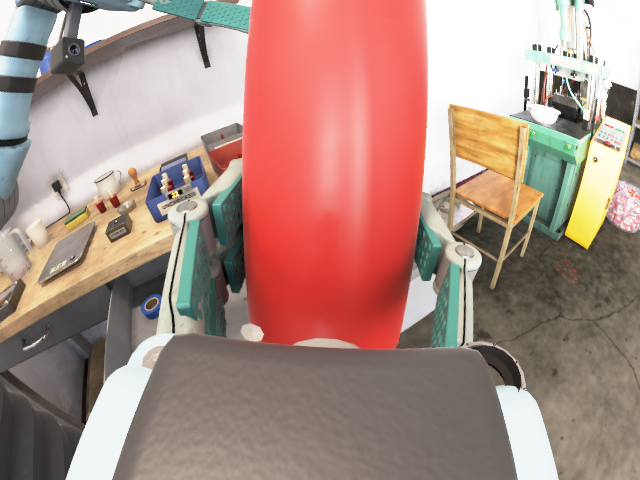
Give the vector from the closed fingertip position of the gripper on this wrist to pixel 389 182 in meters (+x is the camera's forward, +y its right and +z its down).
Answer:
(-0.045, 0.017, -0.007)

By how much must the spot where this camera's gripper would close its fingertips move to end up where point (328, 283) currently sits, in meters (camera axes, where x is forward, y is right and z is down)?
(-0.039, -0.002, 0.026)

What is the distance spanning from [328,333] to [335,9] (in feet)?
0.355

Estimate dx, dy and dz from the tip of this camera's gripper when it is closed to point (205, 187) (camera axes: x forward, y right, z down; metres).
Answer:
(0.458, -0.257, -0.104)

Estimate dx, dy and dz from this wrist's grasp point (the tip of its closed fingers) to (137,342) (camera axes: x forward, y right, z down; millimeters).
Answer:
(376, -401, 234)

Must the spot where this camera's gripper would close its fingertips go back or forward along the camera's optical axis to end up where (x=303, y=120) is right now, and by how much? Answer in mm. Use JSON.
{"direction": "back", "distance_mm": 53}

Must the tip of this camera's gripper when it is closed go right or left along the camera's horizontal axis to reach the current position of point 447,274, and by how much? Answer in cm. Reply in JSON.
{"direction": "right", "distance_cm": 3.9}

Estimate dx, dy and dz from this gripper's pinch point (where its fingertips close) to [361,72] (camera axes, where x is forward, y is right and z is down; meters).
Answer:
(-0.058, 0.007, -0.038)

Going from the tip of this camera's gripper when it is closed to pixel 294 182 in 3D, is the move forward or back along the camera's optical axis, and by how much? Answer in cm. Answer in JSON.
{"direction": "back", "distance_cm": 4.6}

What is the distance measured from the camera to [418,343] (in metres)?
1.187

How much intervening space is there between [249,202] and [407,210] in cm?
5.6

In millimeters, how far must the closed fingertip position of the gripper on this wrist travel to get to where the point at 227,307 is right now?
491

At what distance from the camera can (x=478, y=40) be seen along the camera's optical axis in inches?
55.42

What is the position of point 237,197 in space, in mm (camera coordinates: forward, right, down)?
(108, -32, -17)

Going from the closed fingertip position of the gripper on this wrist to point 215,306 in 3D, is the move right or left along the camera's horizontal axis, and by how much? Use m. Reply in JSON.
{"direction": "left", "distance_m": 0.040}

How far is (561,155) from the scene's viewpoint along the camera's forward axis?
1.149m

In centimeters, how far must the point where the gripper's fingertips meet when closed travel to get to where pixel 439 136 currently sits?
183.1

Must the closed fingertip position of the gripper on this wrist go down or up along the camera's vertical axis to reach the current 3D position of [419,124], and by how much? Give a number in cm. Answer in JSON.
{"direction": "up", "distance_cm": 2.9}

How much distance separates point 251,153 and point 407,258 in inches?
2.69

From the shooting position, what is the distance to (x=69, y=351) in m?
1.089
